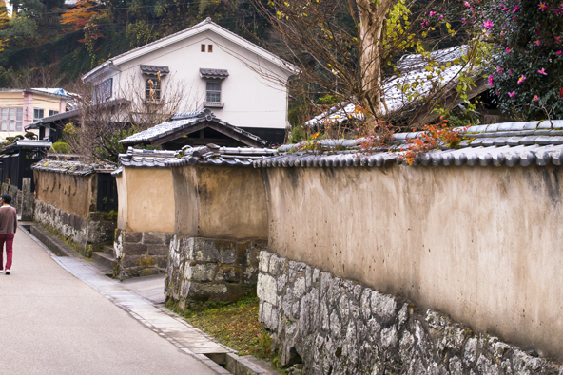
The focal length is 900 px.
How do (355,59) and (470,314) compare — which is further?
(355,59)

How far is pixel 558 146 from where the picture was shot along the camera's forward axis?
17.7 feet

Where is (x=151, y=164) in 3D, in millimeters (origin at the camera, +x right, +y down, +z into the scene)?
(-2953, -524, 20353)

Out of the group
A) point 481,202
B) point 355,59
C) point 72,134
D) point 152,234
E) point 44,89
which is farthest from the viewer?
point 44,89

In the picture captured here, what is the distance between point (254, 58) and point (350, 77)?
34.3 metres

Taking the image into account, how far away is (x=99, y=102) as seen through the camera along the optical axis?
40.4 meters

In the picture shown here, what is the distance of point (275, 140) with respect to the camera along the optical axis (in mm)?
41627

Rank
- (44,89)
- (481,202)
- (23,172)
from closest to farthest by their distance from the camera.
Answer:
(481,202), (23,172), (44,89)

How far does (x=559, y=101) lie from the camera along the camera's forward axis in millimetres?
12782

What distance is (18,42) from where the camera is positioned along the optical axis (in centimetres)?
6221

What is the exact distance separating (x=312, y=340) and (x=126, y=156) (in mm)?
12097

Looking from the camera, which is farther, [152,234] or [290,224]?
[152,234]

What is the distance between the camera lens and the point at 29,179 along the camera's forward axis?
1675 inches

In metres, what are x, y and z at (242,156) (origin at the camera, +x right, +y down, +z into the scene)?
(-0.70, -0.57, 16.19)

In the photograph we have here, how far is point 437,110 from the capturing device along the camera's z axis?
912 cm

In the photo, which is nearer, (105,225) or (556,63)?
(556,63)

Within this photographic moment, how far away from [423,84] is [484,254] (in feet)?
14.7

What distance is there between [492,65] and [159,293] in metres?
9.02

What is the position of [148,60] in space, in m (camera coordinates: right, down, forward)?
(-6.46, -6.20, 43.26)

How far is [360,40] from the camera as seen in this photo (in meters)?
12.1

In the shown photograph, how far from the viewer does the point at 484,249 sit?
6694 millimetres

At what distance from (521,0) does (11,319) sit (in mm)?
9917

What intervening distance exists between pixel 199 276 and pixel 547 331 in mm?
11201
